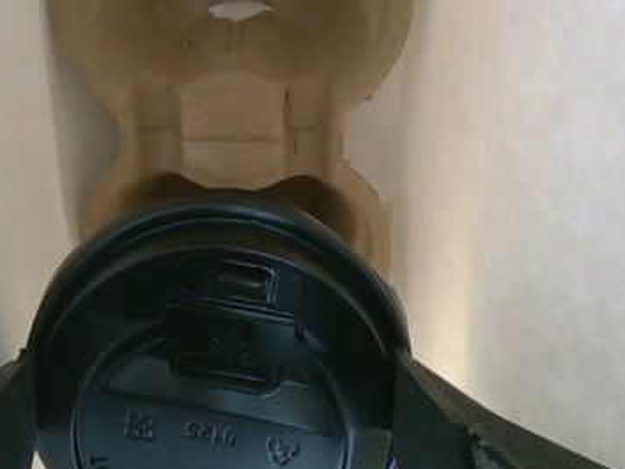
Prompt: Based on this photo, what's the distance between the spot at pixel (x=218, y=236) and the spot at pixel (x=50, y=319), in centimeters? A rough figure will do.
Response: 4 cm

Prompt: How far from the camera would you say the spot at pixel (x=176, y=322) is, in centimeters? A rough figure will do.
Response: 14 cm

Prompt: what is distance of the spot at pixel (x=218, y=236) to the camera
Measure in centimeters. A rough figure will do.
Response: 14 cm

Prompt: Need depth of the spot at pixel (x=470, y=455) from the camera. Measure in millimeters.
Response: 98 mm

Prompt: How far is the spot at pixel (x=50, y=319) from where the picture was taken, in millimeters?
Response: 144 mm

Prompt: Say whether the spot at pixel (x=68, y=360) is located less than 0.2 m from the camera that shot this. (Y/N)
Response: Y

